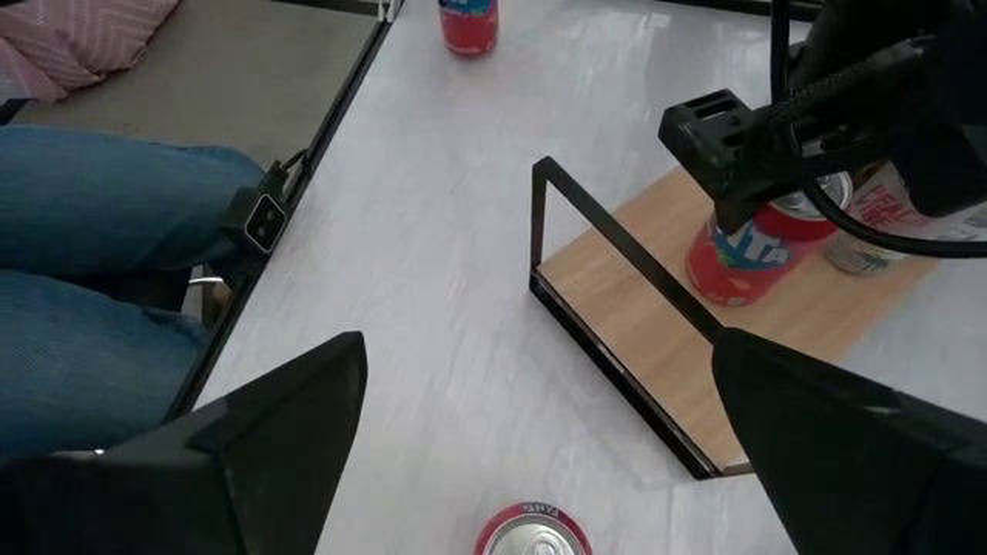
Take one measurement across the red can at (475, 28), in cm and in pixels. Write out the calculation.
True size ≈ 5.9 cm
Edges: (443, 28), (497, 28)
Size in the image = 497 - 443 = 54 px
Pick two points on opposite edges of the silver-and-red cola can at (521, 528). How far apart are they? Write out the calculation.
True size ≈ 5.0 cm
Edges: (485, 528), (579, 528)
Size in the image = 579 - 485 = 94 px
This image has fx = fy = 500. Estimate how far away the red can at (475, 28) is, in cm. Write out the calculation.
Distance from the camera = focal length · true size / size in the image = 500 · 5.9 / 54 = 54.6 cm
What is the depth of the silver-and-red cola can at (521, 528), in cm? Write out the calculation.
Distance from the camera = focal length · true size / size in the image = 500 · 5.0 / 94 = 26.6 cm
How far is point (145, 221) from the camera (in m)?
0.550
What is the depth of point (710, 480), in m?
0.374
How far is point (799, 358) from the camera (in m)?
0.087
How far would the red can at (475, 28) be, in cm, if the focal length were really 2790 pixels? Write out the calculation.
Distance from the camera = focal length · true size / size in the image = 2790 · 5.9 / 54 = 304.8 cm
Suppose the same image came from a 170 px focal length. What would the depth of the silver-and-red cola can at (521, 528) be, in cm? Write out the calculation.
Distance from the camera = focal length · true size / size in the image = 170 · 5.0 / 94 = 9.0 cm
